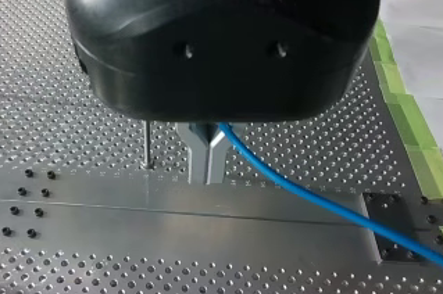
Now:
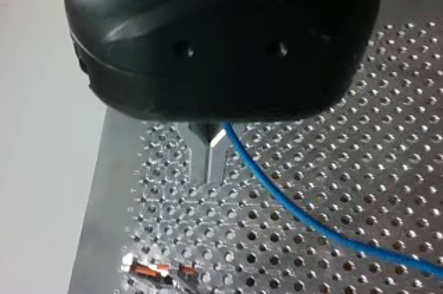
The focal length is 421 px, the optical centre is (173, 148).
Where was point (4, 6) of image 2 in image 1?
out of view
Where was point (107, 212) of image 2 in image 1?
out of view
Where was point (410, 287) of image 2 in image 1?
out of view
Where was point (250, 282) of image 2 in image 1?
out of view
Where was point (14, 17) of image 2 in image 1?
out of view
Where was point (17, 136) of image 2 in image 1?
out of view
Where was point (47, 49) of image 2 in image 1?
out of view
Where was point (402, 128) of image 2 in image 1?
out of view
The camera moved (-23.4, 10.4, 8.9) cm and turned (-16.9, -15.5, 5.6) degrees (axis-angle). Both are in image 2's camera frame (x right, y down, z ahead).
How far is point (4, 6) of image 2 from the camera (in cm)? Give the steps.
Same point in image 1: out of view, so can't triangulate
Depth ≈ 170.8 cm
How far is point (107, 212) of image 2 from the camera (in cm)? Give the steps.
Same point in image 1: out of view, so can't triangulate
Depth ≈ 43.3 cm
